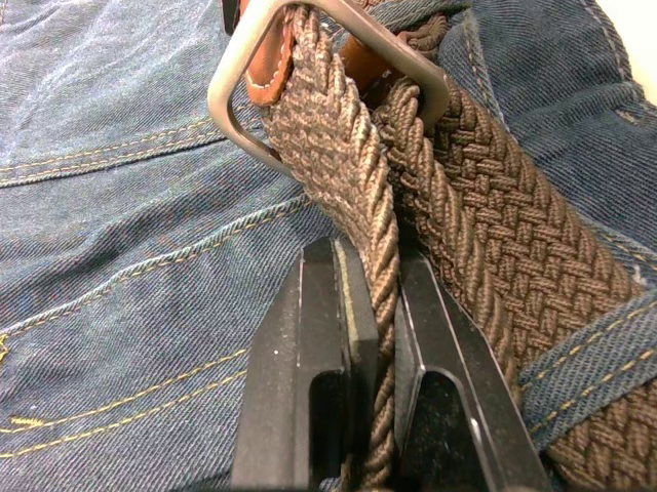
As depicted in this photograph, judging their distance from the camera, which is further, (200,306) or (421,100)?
(200,306)

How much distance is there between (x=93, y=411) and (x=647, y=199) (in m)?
0.15

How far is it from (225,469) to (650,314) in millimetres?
90

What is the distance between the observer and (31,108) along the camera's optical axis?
19.4 cm

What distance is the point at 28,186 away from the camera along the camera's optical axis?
16.1 centimetres

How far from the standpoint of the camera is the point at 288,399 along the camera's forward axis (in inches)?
2.13

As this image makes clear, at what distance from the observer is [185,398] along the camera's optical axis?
98mm

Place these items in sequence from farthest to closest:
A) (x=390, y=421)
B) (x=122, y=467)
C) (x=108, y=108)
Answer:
1. (x=108, y=108)
2. (x=122, y=467)
3. (x=390, y=421)

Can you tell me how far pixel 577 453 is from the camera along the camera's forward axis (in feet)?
0.21

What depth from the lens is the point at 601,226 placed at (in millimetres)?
94

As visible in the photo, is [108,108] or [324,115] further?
[108,108]

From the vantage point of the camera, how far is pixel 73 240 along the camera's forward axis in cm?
13.6

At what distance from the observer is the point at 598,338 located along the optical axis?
7.0 centimetres

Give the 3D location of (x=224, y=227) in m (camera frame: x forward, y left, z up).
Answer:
(0.120, 0.031, 0.005)

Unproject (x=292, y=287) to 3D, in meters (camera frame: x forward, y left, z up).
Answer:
(0.068, 0.006, -0.007)

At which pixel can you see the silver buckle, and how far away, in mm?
(393, 48), 73 mm

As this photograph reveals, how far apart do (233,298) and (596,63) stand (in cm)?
12.0

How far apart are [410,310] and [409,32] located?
91mm
